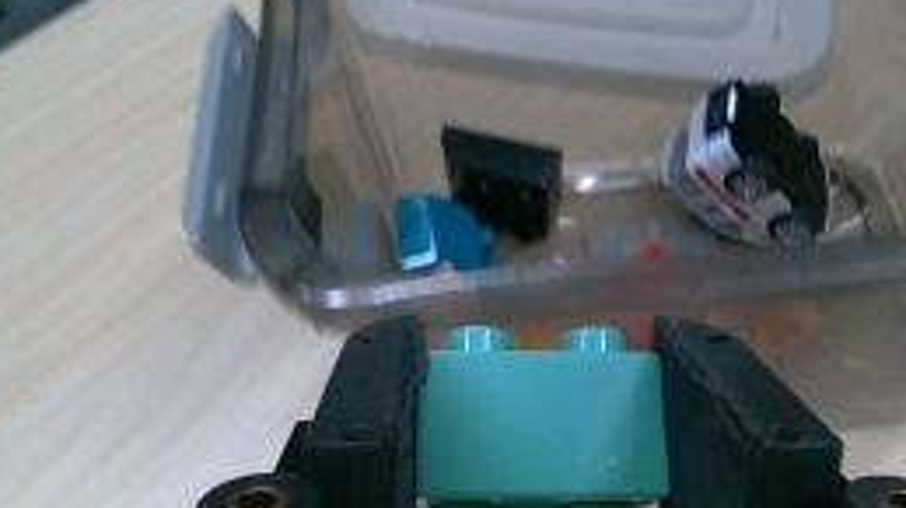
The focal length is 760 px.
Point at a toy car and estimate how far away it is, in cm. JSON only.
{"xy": [743, 166], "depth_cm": 25.5}
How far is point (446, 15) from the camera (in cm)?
37.3
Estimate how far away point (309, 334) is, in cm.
29.6
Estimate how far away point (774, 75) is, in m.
0.330
